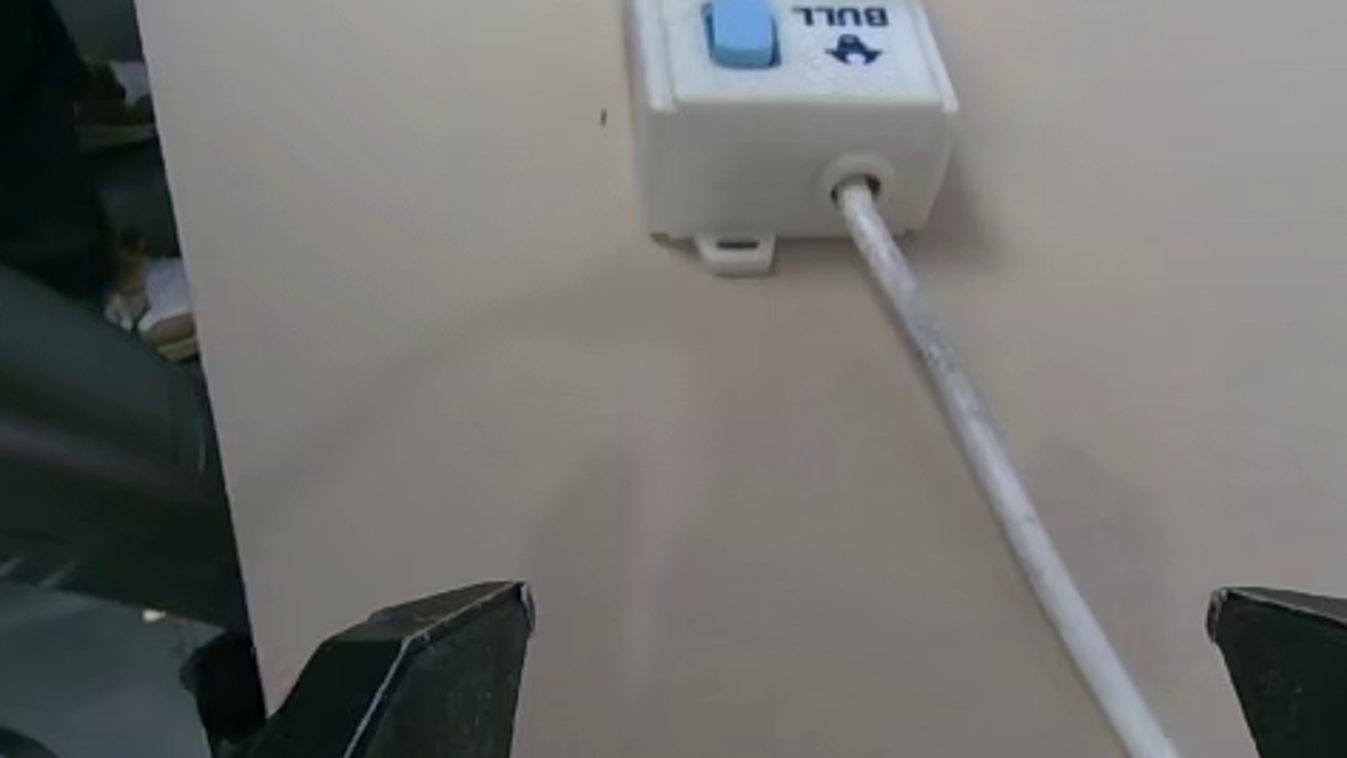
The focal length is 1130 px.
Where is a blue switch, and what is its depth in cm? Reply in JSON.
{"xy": [738, 27], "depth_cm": 20.6}
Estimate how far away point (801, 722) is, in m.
0.187
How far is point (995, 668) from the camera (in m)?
0.198
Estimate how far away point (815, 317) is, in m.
0.238
